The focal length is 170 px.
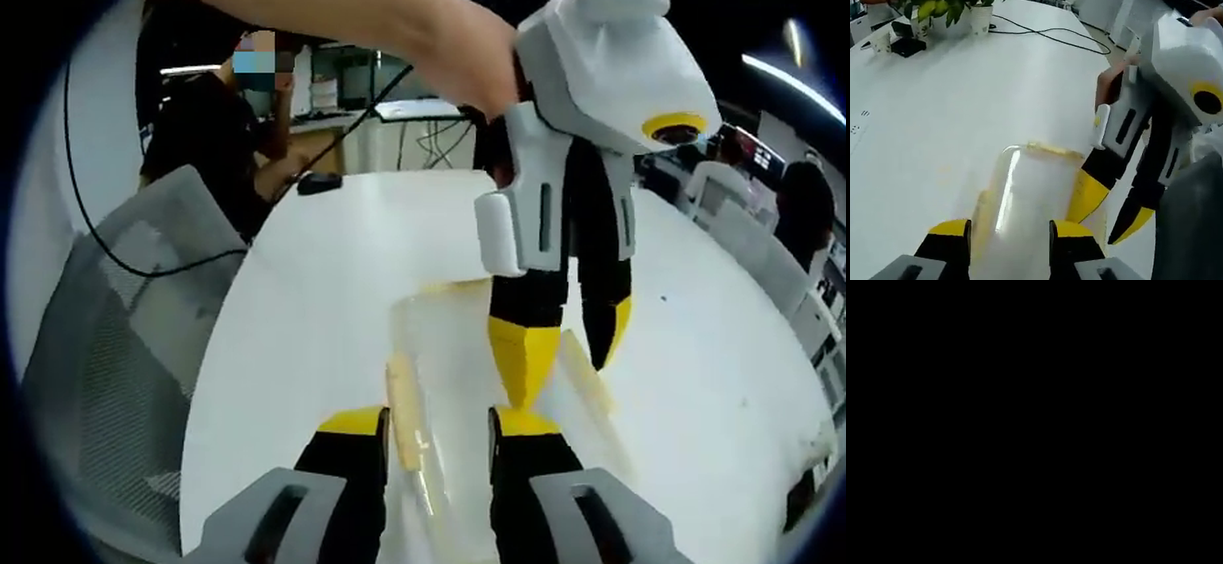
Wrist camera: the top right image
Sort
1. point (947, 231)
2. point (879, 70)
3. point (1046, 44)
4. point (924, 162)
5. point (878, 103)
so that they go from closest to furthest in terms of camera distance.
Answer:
point (947, 231), point (924, 162), point (878, 103), point (879, 70), point (1046, 44)

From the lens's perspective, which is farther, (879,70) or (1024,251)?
(879,70)

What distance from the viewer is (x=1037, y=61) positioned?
0.409m

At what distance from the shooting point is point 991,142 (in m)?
0.238

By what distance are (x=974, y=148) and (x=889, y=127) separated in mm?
161

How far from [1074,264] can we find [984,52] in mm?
463

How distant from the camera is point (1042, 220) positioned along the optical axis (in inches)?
7.66

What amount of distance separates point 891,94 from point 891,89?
16 mm

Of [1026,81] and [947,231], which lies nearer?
[947,231]

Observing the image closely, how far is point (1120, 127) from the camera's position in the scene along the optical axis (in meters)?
0.104

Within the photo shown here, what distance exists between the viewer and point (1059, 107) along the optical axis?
0.319 metres

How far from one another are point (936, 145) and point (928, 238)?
0.179m

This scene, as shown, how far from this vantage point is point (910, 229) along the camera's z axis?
13.8 centimetres

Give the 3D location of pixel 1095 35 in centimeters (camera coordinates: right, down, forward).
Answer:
(169.2, -274.0, 366.9)

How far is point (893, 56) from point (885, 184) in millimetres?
412

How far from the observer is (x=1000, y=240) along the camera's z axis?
0.168 m

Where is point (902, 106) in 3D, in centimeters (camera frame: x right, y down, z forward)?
(-24.0, -6.4, 23.0)

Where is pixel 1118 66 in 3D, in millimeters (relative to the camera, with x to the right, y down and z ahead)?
(74, -64, 125)

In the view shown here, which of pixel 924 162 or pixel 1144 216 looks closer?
pixel 1144 216

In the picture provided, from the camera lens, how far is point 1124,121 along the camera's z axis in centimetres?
10.4

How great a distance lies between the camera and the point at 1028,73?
0.366 metres

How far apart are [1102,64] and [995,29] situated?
40.0 centimetres

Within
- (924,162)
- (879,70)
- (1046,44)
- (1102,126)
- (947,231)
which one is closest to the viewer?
(947,231)
